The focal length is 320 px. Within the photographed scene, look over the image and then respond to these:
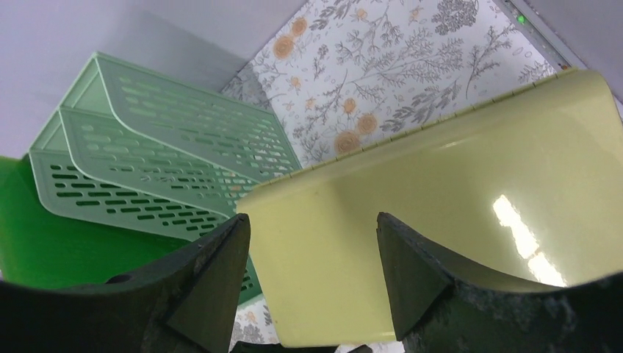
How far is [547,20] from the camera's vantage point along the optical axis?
0.350 meters

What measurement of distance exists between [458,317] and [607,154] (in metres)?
0.170

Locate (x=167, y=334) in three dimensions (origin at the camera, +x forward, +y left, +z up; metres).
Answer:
(0.068, 0.032, -0.033)

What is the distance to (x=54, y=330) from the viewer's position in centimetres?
4.3

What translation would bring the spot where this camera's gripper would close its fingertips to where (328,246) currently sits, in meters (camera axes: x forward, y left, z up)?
(0.109, -0.012, -0.036)

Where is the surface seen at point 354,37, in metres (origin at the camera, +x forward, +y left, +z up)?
(0.458, -0.058, 0.207)

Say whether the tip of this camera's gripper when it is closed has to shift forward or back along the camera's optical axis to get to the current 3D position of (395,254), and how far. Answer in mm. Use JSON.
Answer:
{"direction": "back", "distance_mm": 35}

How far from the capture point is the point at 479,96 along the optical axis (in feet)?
1.236

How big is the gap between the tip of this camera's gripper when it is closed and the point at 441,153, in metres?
0.109

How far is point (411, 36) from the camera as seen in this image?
1.372 ft

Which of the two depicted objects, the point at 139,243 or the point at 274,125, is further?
the point at 274,125

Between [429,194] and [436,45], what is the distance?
272mm

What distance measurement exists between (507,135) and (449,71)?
237 millimetres

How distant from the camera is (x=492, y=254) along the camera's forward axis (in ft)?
0.666

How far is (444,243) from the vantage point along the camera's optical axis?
0.215 metres

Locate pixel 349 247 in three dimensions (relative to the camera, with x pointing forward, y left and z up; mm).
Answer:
(249, -27, -53)

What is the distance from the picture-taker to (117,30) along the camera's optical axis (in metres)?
0.396

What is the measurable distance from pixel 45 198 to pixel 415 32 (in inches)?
18.96

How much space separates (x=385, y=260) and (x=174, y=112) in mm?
285

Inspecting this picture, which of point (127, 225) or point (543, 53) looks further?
point (127, 225)

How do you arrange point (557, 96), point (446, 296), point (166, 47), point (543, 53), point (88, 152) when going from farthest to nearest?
point (166, 47), point (543, 53), point (88, 152), point (557, 96), point (446, 296)

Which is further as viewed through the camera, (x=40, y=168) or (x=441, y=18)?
(x=441, y=18)

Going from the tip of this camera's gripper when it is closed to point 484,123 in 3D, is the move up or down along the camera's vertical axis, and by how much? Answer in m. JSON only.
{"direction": "up", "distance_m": 0.053}

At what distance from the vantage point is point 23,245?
0.987 ft

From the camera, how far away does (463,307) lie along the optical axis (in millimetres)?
62

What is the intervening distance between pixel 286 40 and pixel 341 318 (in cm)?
43.2

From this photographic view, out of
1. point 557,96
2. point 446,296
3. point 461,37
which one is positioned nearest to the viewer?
point 446,296
